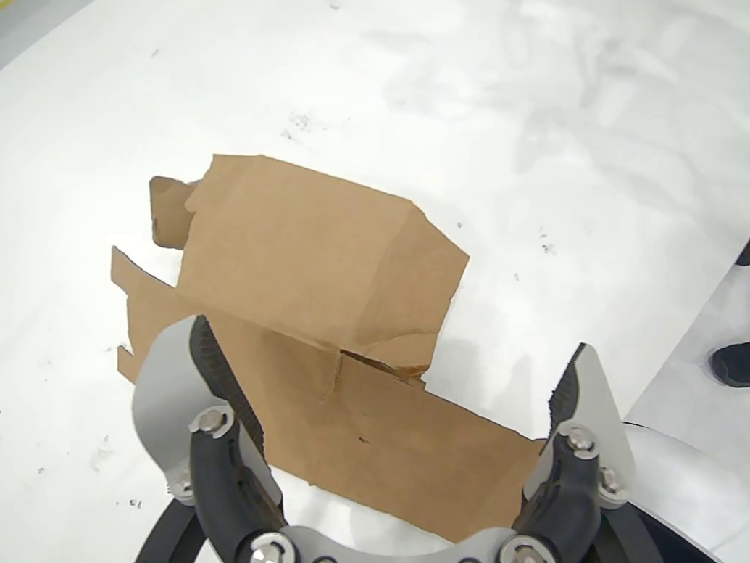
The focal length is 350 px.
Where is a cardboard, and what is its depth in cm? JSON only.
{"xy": [284, 243], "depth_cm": 15.3}
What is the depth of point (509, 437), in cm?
13.2
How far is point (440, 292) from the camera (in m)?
0.155
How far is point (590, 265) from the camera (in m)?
0.207
